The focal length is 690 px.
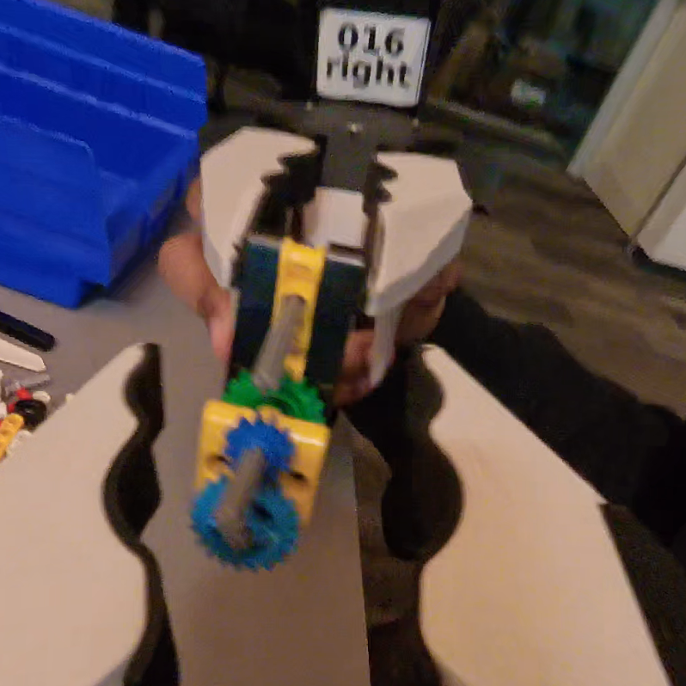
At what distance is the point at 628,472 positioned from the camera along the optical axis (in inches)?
13.98

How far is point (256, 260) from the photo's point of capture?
0.14m

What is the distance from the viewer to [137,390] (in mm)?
117

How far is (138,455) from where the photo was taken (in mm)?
98

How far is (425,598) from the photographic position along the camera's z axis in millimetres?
76

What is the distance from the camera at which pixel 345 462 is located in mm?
368

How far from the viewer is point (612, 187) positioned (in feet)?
12.26
